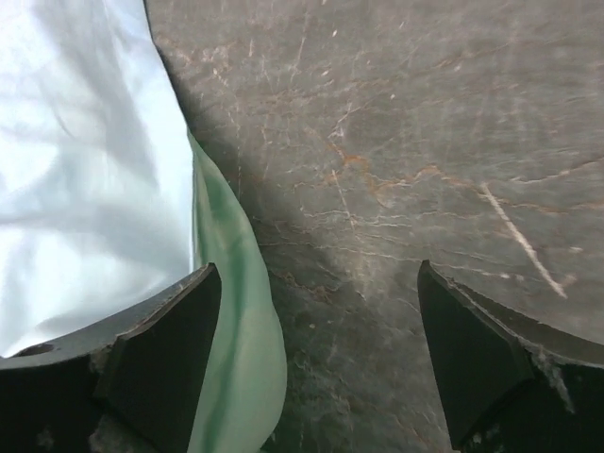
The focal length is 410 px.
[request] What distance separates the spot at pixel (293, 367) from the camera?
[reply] 0.255 meters.
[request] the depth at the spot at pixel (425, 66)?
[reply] 0.236 meters.
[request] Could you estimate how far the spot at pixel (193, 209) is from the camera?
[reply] 0.206 meters.
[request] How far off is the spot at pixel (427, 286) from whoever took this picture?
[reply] 0.133 meters.
